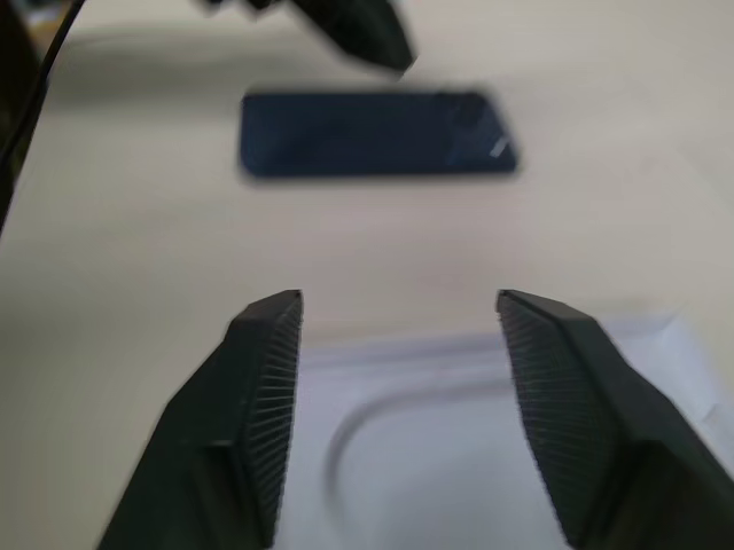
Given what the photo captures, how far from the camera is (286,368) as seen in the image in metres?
0.078

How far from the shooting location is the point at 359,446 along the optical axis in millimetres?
158

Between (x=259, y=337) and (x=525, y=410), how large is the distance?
0.171 feet

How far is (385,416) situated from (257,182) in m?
0.143

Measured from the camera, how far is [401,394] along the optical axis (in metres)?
0.167

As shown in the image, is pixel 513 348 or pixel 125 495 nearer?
pixel 125 495

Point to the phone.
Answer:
(376, 133)

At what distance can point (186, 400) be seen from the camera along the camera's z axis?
6.3 cm

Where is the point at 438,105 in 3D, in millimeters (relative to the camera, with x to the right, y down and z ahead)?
(48, -104, 280)

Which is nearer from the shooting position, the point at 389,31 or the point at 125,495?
the point at 125,495

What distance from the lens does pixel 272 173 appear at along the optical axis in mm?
243

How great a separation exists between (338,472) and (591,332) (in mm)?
110

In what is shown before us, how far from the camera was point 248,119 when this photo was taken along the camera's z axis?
0.860 ft

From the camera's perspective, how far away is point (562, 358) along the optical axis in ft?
0.232

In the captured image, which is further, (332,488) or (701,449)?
(332,488)

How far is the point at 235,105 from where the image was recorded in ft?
0.908

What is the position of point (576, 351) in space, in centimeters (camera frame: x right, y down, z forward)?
(3.2, 1.2, 6.8)

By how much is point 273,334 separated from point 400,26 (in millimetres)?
208
